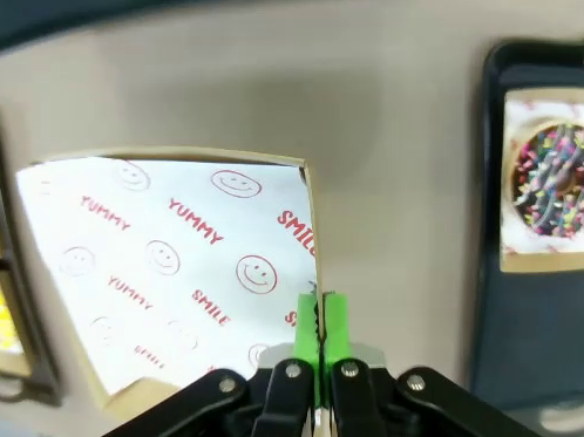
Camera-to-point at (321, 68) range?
32.4 centimeters
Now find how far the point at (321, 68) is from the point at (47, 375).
49.3 centimeters
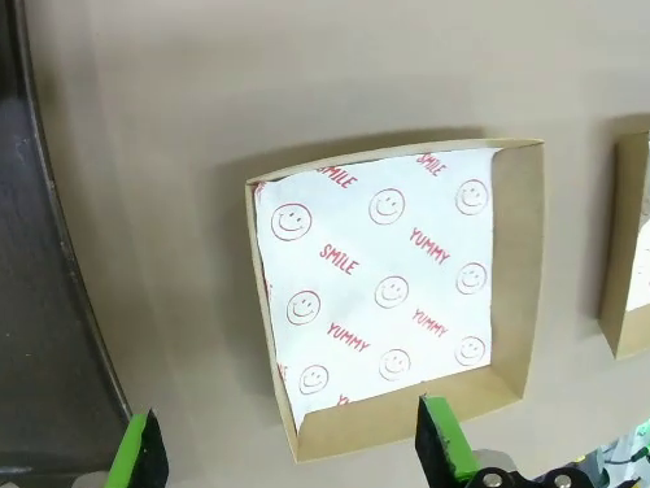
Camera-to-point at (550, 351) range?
28.0 centimeters
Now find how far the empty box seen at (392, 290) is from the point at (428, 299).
2.2 centimeters
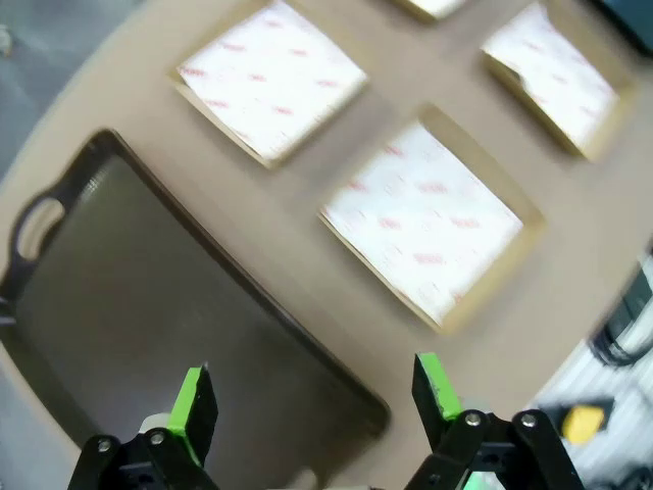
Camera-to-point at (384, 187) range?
30.2 centimeters
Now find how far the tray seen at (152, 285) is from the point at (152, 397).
11.2 centimeters
